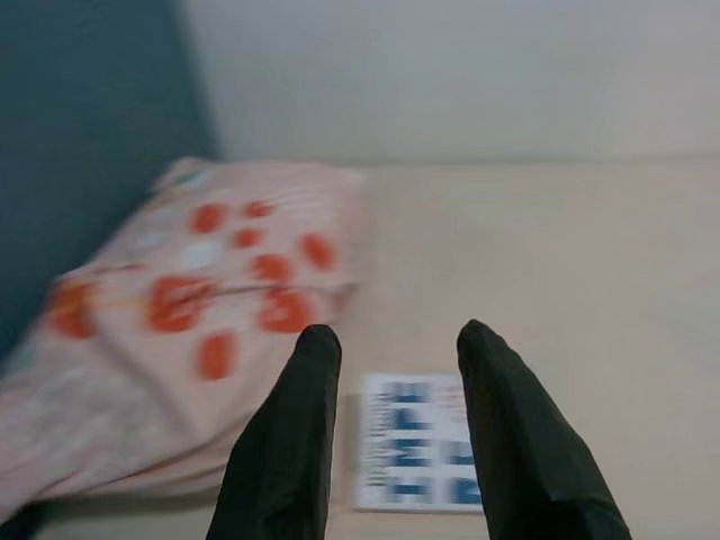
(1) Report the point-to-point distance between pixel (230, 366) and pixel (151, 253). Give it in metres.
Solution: Best guess: 0.204 m.
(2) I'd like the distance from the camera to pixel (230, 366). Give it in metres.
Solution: Approximately 0.460 m.
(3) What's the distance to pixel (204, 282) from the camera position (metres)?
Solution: 0.512 m or so.
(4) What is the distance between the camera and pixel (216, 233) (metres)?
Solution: I'd estimate 0.601 m.
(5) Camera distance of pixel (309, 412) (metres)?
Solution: Pixel (309, 412) sits about 0.072 m away.
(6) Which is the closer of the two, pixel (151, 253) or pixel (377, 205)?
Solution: That would be pixel (151, 253).
